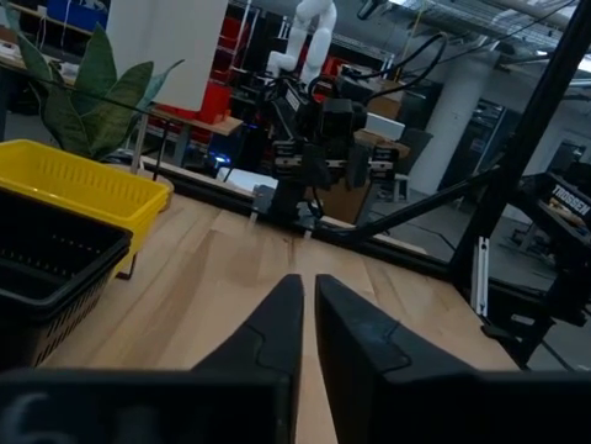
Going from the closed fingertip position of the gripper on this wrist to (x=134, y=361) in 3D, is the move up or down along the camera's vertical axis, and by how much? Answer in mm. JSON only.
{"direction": "down", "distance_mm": 93}

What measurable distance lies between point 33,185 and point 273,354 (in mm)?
416

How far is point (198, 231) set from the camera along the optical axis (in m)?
0.61

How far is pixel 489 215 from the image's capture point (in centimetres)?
78.3

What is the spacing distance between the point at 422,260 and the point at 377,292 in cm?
25.0

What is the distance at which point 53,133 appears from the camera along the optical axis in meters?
0.42

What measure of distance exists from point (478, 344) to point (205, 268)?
42.2 centimetres

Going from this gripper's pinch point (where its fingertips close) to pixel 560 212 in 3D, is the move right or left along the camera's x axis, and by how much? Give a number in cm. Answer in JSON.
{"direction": "right", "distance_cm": 54.3}

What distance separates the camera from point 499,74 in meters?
4.62

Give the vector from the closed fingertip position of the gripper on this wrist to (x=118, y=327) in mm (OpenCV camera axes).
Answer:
(-162, 73, 234)

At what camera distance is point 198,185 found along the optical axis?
2.623 ft

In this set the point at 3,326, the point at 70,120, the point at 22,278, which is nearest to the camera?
the point at 3,326

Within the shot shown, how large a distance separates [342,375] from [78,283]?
20.1 cm

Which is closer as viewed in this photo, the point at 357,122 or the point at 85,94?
the point at 85,94

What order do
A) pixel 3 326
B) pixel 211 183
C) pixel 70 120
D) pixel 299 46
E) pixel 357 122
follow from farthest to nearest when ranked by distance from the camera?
pixel 299 46
pixel 211 183
pixel 357 122
pixel 70 120
pixel 3 326

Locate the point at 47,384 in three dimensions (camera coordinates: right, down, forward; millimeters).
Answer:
(-21, 14, 33)

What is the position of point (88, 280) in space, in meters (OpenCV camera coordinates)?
(-0.129, 0.036, 0.240)

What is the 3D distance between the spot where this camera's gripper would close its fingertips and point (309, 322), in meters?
0.39

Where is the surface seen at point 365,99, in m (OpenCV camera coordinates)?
(0.106, -0.189, 0.622)

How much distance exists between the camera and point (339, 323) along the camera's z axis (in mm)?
81

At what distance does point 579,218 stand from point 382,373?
3.098 ft

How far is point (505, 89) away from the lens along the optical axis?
4645 mm

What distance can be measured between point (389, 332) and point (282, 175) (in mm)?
559

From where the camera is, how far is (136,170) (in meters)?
0.63

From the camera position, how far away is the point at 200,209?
70.2 centimetres

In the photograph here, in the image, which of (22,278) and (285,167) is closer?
(22,278)
